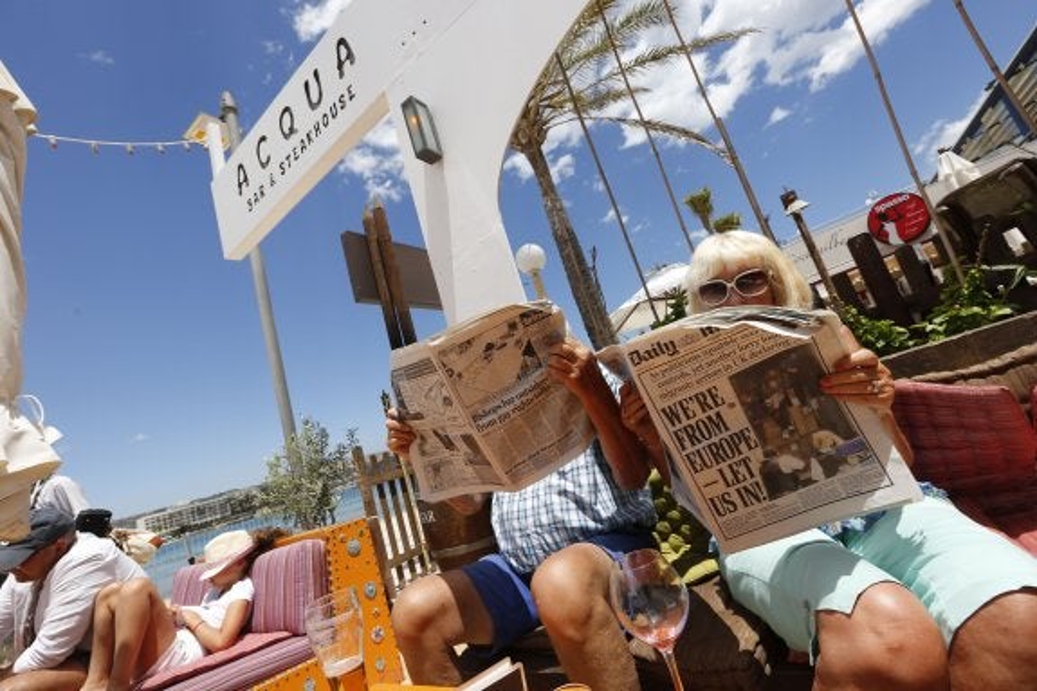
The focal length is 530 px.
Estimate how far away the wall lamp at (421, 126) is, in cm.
231.2
